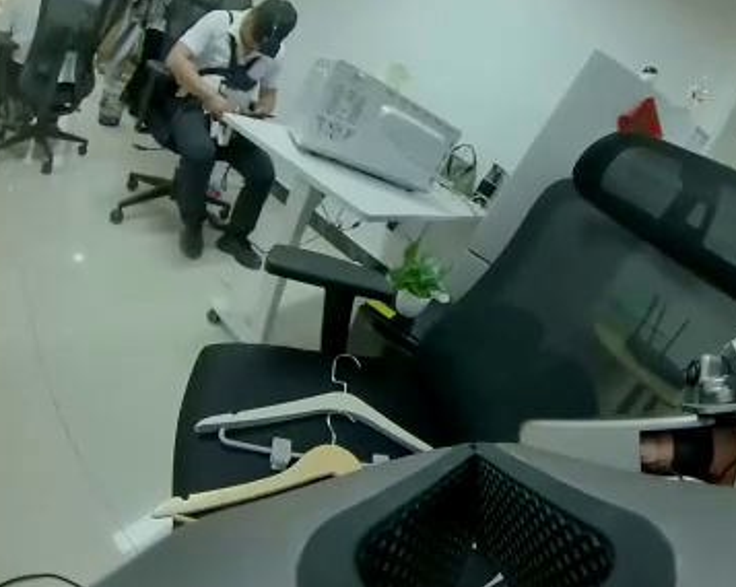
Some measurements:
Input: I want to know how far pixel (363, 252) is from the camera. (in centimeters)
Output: 207.6 cm
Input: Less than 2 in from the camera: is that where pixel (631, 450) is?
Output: nope
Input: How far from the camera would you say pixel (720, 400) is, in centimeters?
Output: 8.1 cm
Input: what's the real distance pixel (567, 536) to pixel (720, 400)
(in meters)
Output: 0.120 m
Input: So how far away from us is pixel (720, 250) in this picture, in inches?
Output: 8.5 in
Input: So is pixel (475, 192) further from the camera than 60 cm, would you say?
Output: yep
